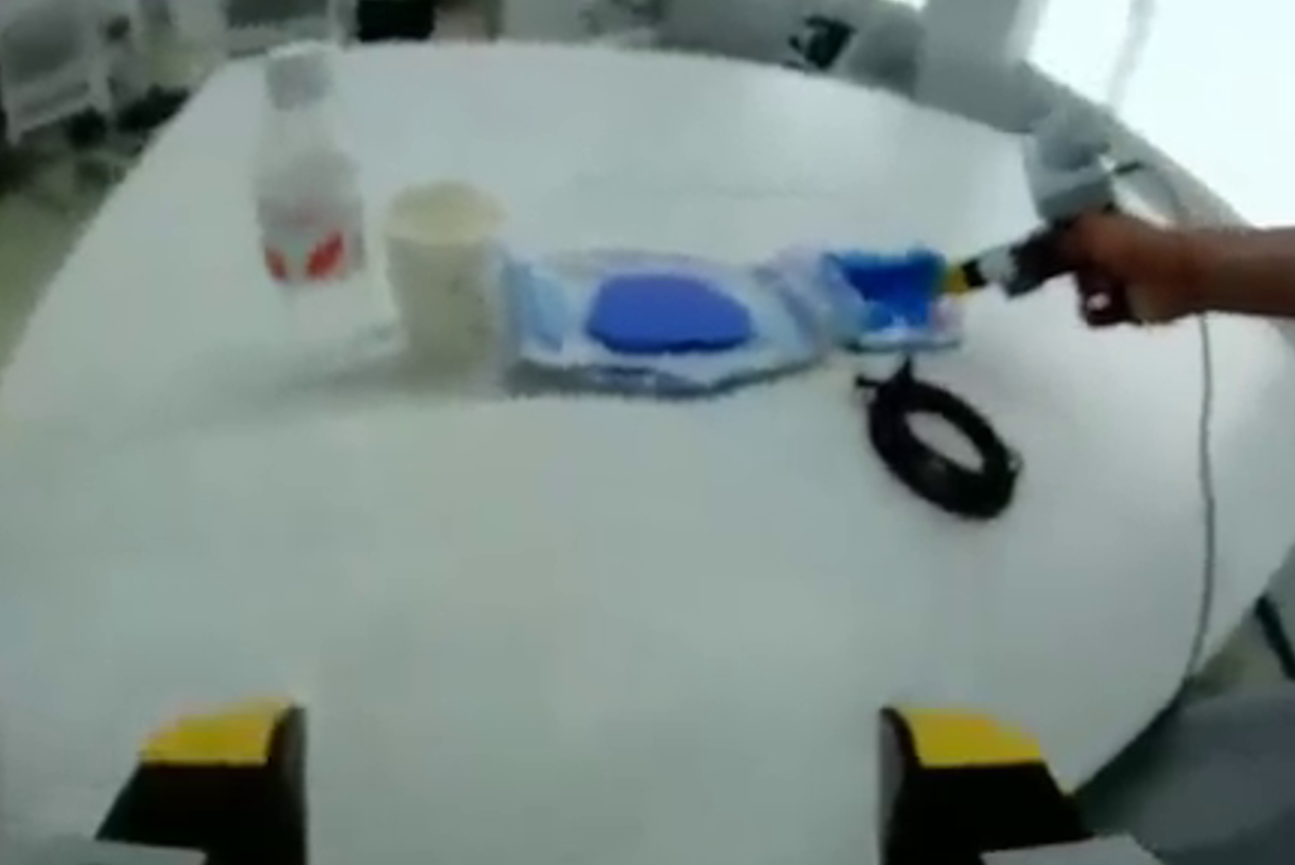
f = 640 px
[request] If the paper cup is the target, which direction of camera turn would worsen the aim, left or right?
[reply] Right.
[request] Cutting the print down the middle and keeping only the right piece, would you still have most of the bottle at (305, 173)?
[reply] No.
